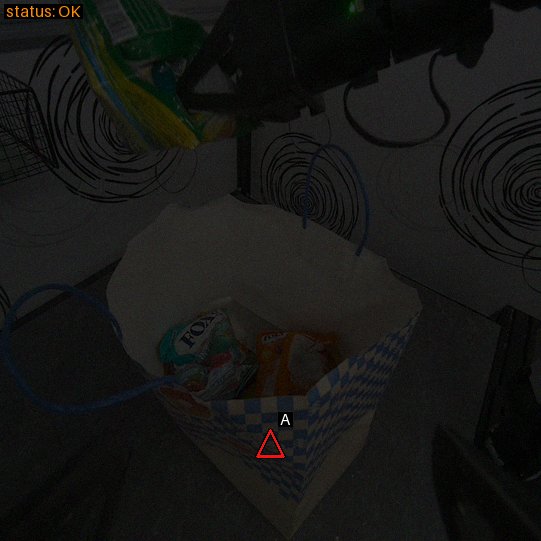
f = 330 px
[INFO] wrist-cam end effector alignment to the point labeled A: Left: 0.2 in; down: 6.0 in
